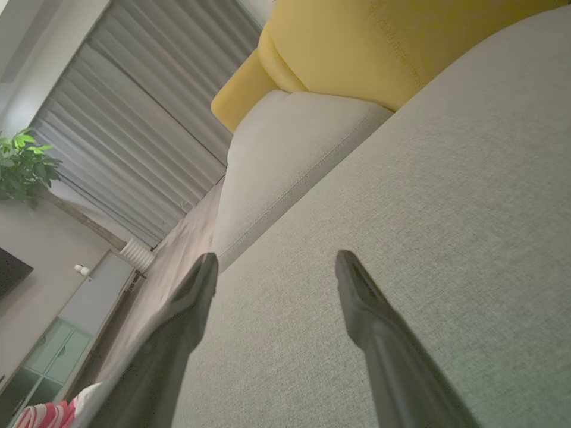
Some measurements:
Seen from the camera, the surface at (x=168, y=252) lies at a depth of 10.4 feet.
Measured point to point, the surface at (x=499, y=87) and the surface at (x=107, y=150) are 13.7 feet apart.
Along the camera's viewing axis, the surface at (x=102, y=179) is 12.3 feet out.
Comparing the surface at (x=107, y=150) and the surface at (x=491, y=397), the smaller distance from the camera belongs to the surface at (x=491, y=397).
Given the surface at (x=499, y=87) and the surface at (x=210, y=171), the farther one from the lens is the surface at (x=210, y=171).
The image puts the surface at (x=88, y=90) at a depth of 11.0 feet.
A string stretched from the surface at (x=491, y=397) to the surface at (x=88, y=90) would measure 14.0 feet.
